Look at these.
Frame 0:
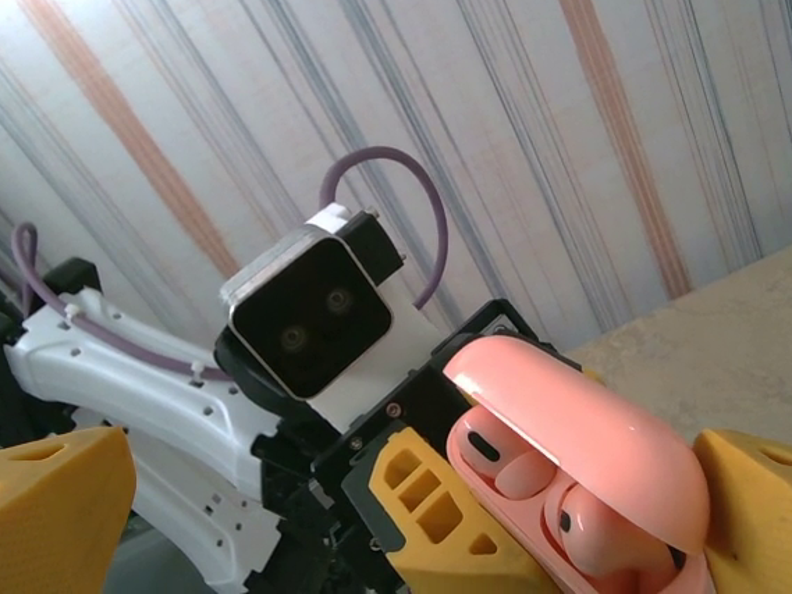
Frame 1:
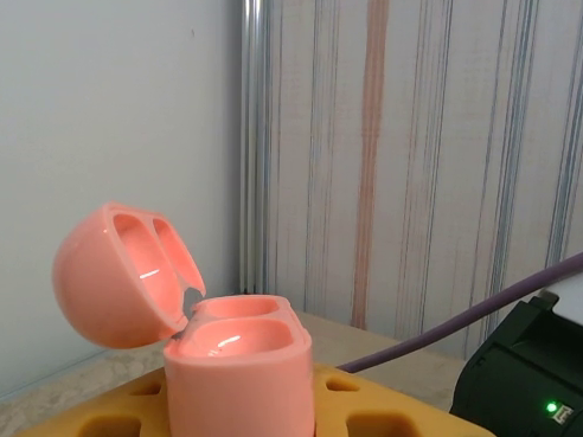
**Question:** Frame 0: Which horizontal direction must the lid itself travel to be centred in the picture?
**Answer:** left

